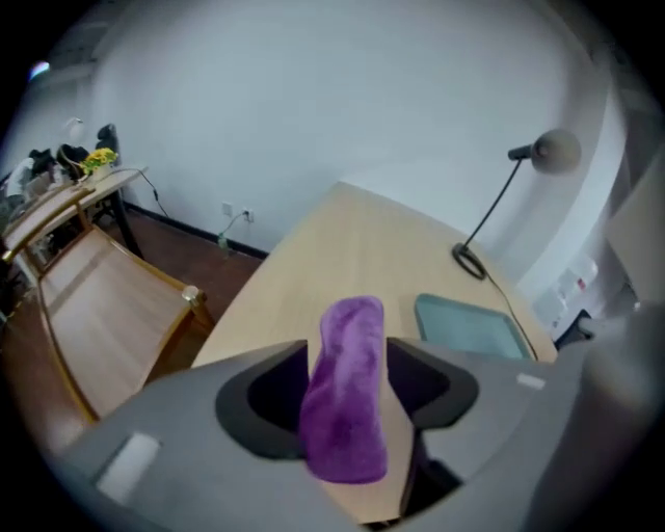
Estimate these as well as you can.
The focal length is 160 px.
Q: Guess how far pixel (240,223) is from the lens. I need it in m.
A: 1.01 m
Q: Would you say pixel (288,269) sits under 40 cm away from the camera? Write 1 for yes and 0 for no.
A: 1
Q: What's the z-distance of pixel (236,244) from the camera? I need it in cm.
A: 118 cm
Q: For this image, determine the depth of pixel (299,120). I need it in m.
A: 0.58 m
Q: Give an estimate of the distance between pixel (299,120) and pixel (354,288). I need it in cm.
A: 83 cm
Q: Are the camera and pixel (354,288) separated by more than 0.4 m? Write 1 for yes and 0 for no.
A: 0
